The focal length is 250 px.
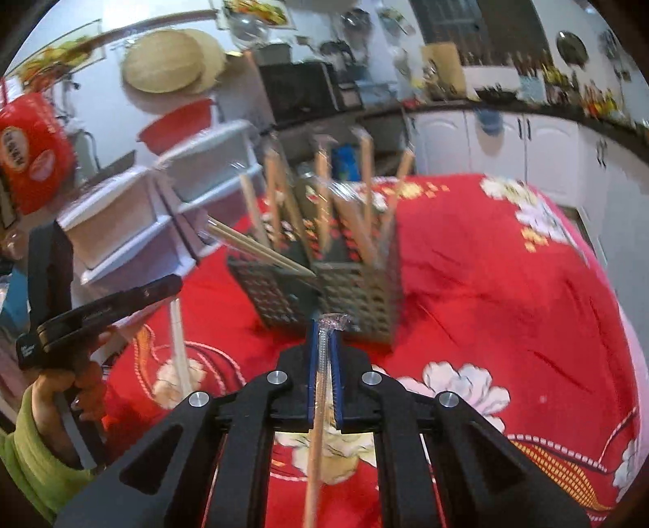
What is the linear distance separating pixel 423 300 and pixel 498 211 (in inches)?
10.47

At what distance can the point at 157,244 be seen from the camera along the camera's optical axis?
0.62 metres

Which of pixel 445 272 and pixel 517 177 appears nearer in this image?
pixel 445 272

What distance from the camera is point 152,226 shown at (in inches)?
23.29

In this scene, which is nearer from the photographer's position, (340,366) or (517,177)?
(340,366)

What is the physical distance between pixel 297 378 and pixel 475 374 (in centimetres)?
19.3

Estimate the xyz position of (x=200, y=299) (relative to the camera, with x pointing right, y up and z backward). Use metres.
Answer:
(-0.227, -0.064, -0.415)

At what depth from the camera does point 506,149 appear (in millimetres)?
1159

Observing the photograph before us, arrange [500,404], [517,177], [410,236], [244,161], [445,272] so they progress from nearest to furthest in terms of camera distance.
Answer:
1. [500,404]
2. [445,272]
3. [410,236]
4. [244,161]
5. [517,177]

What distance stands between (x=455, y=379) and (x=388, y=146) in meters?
1.84

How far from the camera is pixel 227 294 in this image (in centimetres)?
40.2

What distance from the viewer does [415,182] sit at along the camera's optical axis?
1.800 feet

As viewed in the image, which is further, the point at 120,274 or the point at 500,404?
the point at 120,274

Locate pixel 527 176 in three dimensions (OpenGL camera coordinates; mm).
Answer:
(1326, 574, -1162)

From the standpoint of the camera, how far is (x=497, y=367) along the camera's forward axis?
7.06 inches

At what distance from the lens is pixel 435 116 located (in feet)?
4.41

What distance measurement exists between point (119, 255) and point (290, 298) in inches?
22.53

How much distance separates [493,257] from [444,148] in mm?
1524

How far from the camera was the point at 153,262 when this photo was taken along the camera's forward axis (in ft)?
2.03

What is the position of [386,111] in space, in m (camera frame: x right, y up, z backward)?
(0.441, 1.081, -1.506)

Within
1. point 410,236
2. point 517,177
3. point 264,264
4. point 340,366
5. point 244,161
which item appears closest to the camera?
point 340,366

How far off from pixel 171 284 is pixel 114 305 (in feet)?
0.21

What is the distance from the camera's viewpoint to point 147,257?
0.60 meters
